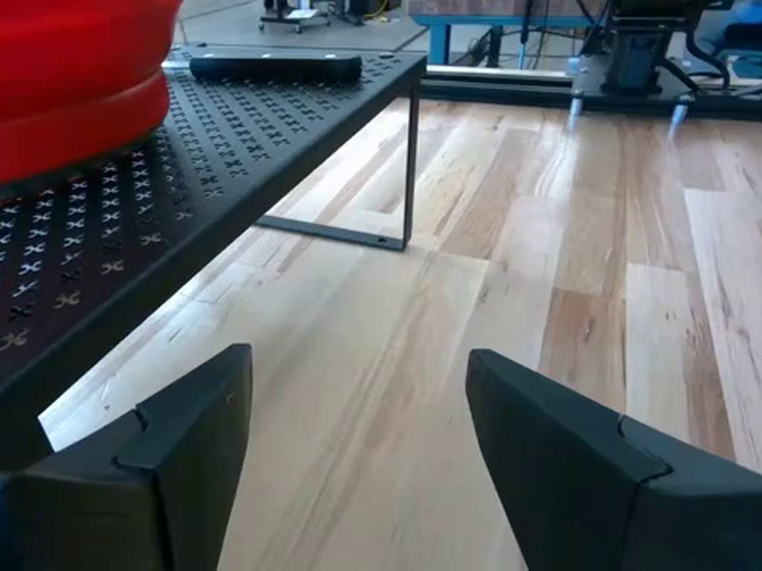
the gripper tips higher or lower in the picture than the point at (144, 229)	Lower
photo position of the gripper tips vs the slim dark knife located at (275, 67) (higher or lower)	Lower
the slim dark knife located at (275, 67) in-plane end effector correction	Left 3.5 cm and up 7.5 cm
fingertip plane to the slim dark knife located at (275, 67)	23.1 cm
